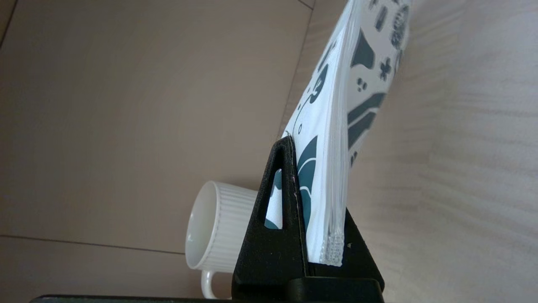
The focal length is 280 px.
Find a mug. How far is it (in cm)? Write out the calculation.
Location: (223, 206)
Edges: (200, 282), (229, 184)
Span in pixels = √((229 − 200)² + (282 − 184)²) = 102 px
Physical span ≈ 10.3 cm
Distance from the camera = focal length × physical span / span in pixels = 280 × 10.3 / 102 = 28.3 cm
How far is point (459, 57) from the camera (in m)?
0.20
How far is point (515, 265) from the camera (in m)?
0.14
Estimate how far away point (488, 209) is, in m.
0.16
